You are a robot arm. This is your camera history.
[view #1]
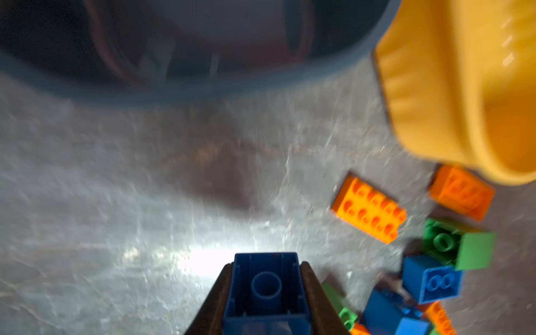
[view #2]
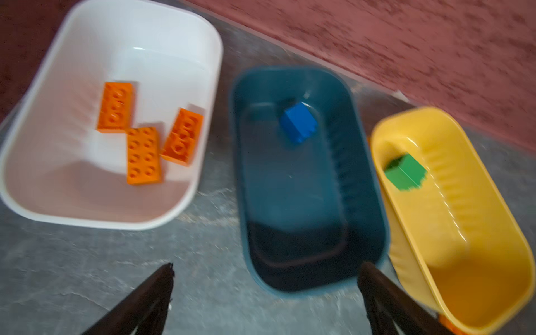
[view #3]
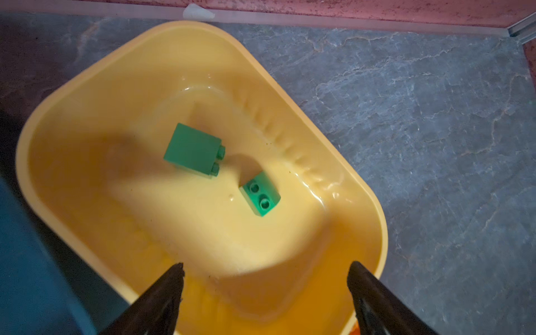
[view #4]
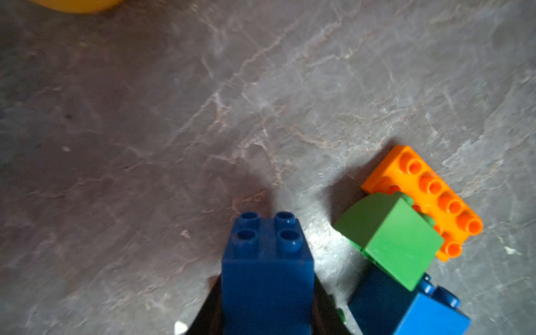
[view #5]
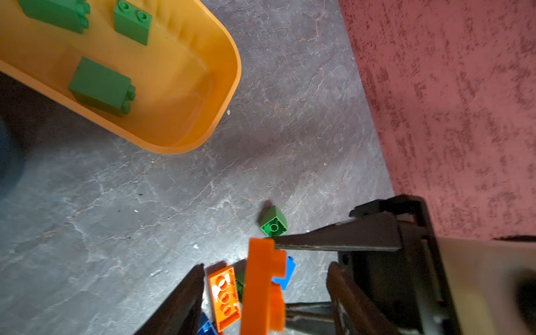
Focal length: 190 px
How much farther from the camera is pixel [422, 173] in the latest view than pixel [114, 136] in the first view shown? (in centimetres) 46.7
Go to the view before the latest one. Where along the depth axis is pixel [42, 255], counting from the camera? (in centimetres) 11.2
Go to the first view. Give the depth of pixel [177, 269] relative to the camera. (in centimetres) 13.9
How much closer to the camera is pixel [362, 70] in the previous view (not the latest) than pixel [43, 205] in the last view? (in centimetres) 6.4
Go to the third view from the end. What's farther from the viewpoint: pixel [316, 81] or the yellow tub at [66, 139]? pixel [316, 81]
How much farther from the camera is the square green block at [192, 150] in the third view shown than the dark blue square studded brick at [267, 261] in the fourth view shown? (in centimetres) 9.3
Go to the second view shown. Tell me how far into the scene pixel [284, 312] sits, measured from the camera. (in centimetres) 22.9
